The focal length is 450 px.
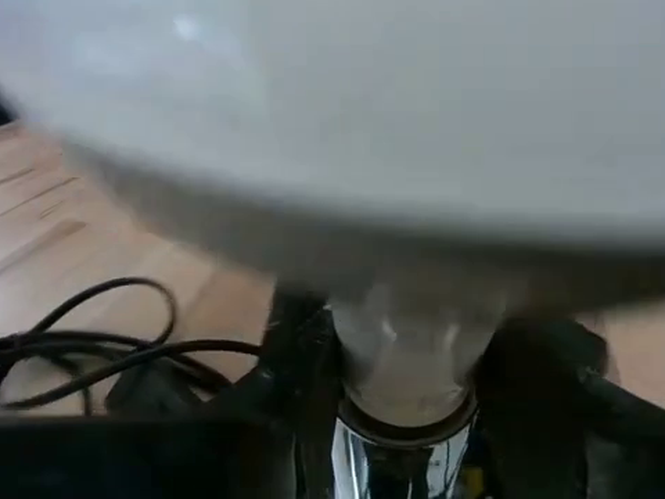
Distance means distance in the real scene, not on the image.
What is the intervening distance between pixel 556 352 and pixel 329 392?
0.041 metres

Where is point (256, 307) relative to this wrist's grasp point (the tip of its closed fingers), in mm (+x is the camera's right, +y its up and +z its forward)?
(-56, -11, 138)

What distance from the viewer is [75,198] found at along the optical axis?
0.334 metres

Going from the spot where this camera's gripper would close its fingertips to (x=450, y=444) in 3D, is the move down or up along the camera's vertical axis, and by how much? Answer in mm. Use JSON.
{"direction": "down", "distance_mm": 21}

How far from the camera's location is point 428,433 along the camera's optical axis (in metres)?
0.092

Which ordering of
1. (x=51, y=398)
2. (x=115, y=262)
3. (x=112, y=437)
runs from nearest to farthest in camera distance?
1. (x=112, y=437)
2. (x=51, y=398)
3. (x=115, y=262)

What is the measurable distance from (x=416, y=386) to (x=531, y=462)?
0.96 inches

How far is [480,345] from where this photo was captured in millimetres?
84

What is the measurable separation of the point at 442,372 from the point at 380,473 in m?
0.029

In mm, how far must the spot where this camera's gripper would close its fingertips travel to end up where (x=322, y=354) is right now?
34

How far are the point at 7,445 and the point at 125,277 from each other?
0.802 ft

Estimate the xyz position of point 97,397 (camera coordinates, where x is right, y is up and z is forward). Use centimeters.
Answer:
(-10.1, -6.4, 19.7)

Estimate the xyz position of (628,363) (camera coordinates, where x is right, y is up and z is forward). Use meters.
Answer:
(0.151, -0.058, 0.219)

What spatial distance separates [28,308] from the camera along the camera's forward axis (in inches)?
9.42

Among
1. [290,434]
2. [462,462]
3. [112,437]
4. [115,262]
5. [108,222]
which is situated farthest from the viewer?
[108,222]

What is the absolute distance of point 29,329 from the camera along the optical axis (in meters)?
0.224

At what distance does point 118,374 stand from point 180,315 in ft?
0.140

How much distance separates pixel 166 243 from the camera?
0.959 feet

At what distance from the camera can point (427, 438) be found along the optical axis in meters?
0.091

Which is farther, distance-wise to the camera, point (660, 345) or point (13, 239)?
point (13, 239)

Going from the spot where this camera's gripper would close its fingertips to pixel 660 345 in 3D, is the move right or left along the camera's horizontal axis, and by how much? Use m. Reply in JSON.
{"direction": "right", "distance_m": 0.160}

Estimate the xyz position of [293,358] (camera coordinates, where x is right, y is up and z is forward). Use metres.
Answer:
(-0.007, -0.019, 0.078)

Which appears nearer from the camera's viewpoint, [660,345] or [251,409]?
[251,409]

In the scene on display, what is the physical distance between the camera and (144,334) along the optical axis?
0.227 m

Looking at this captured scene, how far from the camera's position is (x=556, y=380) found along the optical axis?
67 millimetres

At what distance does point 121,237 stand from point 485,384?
27.0 centimetres

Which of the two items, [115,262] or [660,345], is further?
[115,262]
